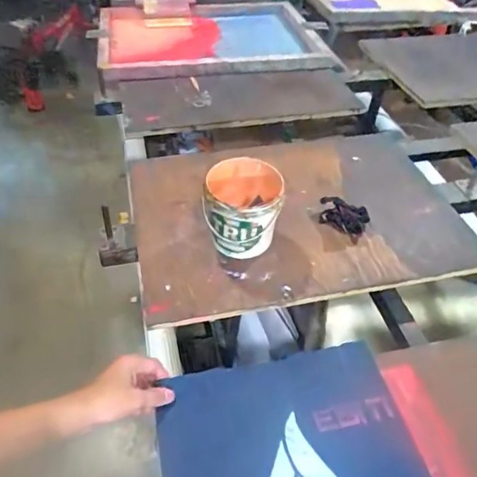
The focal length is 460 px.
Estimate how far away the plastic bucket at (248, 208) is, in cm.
77.5
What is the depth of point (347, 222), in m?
0.803
